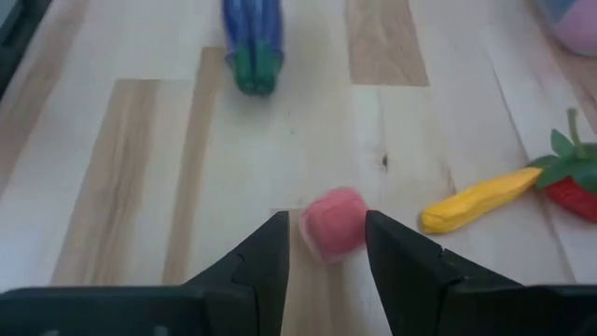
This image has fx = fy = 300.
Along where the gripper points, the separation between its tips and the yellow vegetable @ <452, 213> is 2.0 cm.
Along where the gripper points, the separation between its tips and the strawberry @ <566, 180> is 2.6 cm.
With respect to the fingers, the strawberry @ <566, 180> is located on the right.
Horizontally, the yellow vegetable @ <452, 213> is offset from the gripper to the right.
